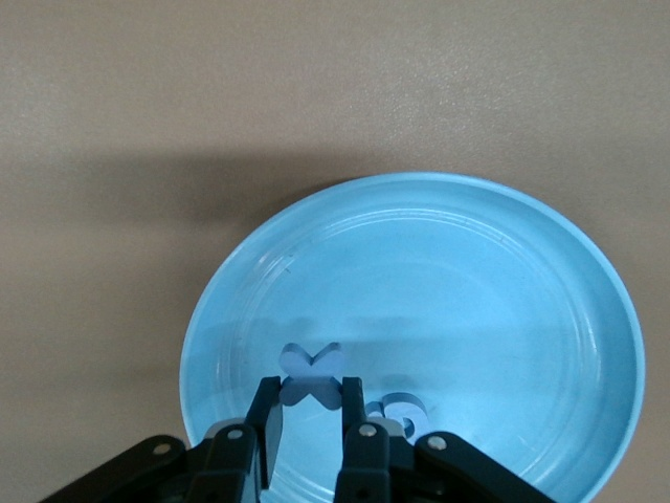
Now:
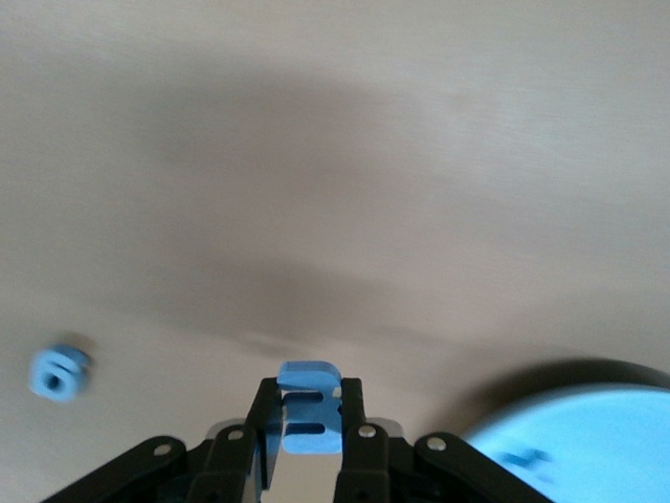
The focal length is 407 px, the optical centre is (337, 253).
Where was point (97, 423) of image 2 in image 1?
out of view
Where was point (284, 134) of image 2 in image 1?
out of view
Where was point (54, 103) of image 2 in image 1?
out of view
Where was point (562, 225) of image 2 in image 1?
[206, 26]
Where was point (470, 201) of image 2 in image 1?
[92, 30]
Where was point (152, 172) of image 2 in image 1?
out of view
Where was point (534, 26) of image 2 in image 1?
out of view
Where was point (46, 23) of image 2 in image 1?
out of view
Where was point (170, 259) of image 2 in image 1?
out of view
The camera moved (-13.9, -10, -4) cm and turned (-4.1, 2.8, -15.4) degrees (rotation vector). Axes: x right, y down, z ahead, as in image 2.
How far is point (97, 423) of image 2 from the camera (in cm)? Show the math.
In image 1: out of view, so can't triangulate
Depth ≈ 24.3 cm
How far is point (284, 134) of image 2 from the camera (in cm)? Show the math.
In image 1: out of view, so can't triangulate
Depth ≈ 18.4 cm
